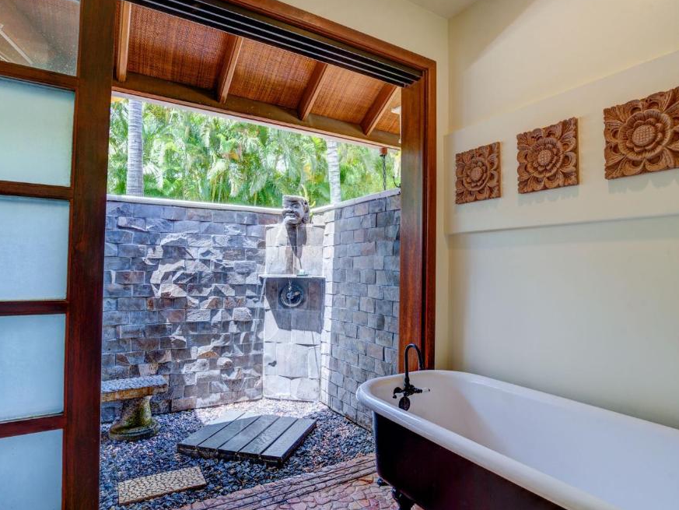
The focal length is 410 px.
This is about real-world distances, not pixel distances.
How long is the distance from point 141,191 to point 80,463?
6.73 meters

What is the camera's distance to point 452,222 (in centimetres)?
243

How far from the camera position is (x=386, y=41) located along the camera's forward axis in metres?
2.30

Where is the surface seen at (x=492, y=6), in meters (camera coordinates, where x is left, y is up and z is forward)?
(-0.87, 1.40, 2.28)

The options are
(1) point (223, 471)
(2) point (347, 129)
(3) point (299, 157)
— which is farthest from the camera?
(3) point (299, 157)

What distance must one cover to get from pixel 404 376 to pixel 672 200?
136 cm

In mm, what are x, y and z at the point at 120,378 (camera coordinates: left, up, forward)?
(1873, -1053, 3575)

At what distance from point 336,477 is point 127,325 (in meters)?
2.29

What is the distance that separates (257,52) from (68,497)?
2613mm

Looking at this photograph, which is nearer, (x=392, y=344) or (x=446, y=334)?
(x=446, y=334)

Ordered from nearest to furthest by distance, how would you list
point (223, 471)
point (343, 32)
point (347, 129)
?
point (343, 32) < point (223, 471) < point (347, 129)

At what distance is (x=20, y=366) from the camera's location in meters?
1.41

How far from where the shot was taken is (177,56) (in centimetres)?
265

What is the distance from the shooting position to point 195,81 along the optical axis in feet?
9.40

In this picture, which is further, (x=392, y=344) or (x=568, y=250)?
(x=392, y=344)

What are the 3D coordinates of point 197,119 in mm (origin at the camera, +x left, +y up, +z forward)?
(3562, 3419, 10482)

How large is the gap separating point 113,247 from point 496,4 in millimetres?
3421

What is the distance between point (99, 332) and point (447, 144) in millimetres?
2058

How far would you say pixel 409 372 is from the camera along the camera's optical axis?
2319mm

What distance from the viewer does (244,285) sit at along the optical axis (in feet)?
13.7

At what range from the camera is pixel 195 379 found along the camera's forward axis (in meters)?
3.89

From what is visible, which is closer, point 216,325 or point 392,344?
point 392,344

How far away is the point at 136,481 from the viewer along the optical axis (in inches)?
101
